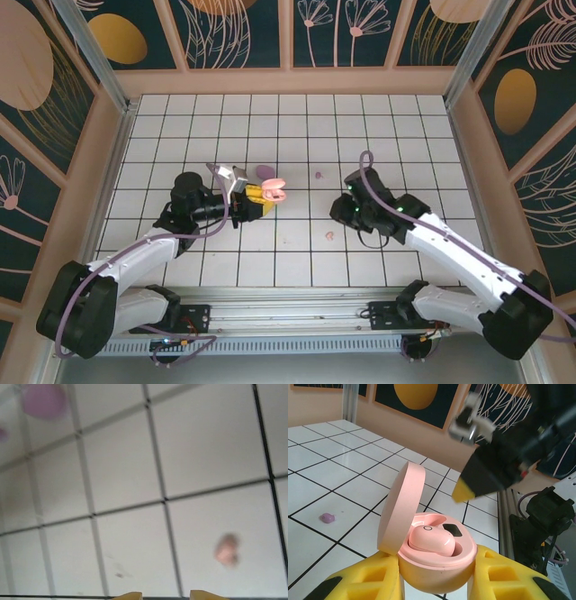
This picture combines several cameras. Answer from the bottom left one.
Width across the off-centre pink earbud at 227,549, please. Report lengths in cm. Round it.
2 cm

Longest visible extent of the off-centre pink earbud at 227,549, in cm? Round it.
3 cm

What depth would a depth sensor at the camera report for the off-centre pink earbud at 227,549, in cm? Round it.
22 cm

